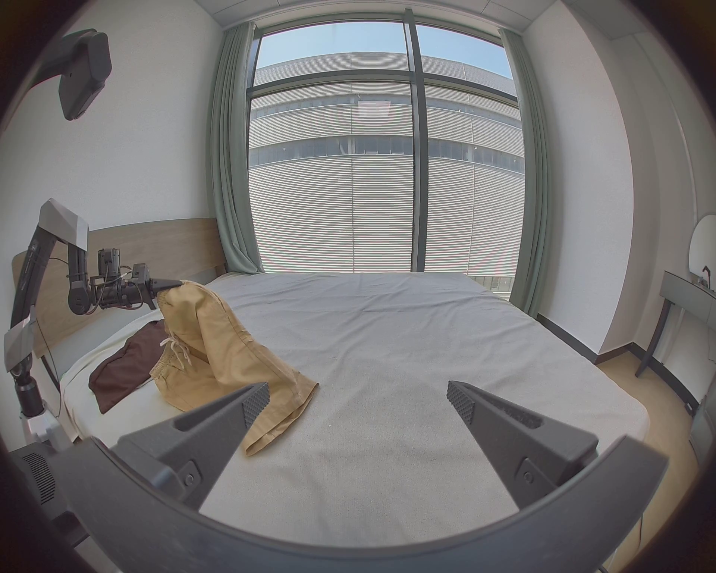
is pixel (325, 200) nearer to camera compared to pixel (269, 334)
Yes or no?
no
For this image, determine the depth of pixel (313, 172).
1.36 m.
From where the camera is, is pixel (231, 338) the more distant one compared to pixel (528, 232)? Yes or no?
no
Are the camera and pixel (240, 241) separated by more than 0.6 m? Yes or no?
yes
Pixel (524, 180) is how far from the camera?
That's 1.21 m.
